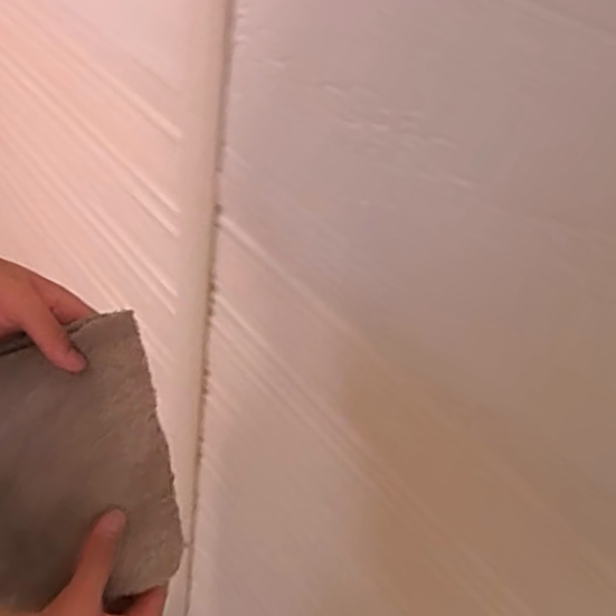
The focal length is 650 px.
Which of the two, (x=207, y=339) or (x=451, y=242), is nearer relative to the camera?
(x=451, y=242)

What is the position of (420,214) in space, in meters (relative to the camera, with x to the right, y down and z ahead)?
(0.062, -0.053, 0.362)

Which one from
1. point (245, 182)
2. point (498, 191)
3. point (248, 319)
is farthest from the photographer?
point (248, 319)

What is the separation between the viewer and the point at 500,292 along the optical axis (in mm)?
345

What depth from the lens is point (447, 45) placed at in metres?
0.307

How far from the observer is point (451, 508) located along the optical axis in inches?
18.61

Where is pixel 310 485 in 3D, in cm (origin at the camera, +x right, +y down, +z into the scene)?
(0.1, 15.8, 61.9)

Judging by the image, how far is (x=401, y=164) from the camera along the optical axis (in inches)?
14.03

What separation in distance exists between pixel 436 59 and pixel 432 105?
24mm

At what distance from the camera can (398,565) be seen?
55.8 centimetres

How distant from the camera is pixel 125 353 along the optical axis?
41.6 centimetres

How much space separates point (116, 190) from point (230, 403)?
0.294 metres

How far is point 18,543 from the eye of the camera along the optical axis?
437mm

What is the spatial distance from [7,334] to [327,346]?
22.3 centimetres

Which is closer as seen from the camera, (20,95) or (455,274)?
(455,274)

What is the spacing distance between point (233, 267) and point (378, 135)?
234 millimetres

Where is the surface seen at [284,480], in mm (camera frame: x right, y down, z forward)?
(-24, 163, 654)

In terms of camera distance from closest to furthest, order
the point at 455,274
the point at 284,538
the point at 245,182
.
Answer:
the point at 455,274 → the point at 245,182 → the point at 284,538

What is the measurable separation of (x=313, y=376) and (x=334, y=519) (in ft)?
0.528

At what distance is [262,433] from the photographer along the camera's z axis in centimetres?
64.0

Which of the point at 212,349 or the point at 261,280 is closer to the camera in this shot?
the point at 261,280

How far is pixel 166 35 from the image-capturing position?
537mm

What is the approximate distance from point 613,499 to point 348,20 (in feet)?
0.938
